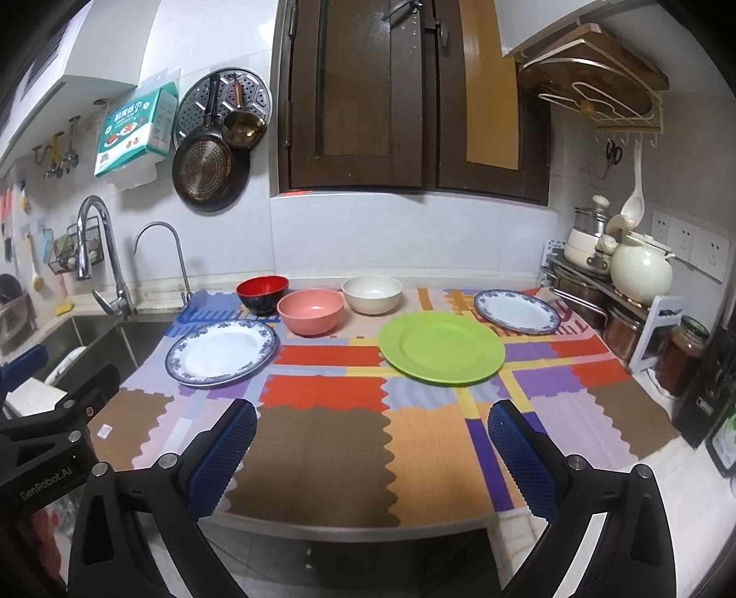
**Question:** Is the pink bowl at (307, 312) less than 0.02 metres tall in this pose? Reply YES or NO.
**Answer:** NO

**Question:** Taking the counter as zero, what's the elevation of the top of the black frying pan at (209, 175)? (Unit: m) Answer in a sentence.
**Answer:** Its top is 0.409 metres up.

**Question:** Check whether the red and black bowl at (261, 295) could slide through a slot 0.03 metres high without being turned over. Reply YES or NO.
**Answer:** NO

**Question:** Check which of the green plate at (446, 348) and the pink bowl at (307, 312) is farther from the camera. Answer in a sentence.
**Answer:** It would be the pink bowl.

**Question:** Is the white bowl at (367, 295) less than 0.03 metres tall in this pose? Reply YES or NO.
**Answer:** NO

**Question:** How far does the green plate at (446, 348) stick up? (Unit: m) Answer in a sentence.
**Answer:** It stands 0.016 metres high.

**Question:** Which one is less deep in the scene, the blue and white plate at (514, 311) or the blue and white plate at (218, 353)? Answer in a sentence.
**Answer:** The blue and white plate at (218, 353) is in front.

